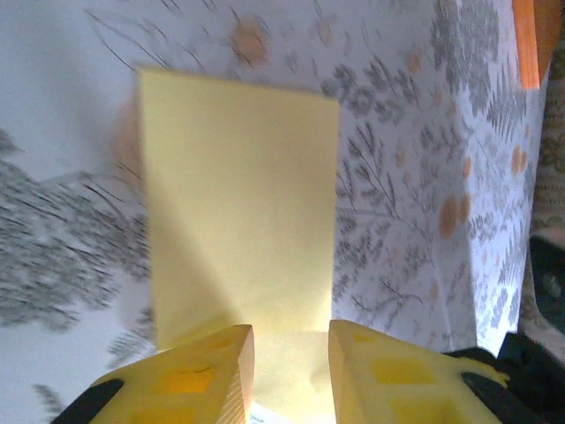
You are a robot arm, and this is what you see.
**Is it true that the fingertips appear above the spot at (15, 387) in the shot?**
Yes.

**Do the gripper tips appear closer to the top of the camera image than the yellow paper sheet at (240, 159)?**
No.

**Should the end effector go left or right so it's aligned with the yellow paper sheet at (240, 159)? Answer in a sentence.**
To grasp the yellow paper sheet at (240, 159), the jaws have to slide left.

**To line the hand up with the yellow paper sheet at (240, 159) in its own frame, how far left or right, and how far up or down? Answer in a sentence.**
To center the yellow paper sheet at (240, 159) on the tool axis, the gripper moves 0.8 inches to the left and 1.2 inches up.

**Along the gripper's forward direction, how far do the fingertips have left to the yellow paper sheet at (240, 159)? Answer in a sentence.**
The remaining forward travel before the fingers are even with the yellow paper sheet at (240, 159) is 2.6 inches.

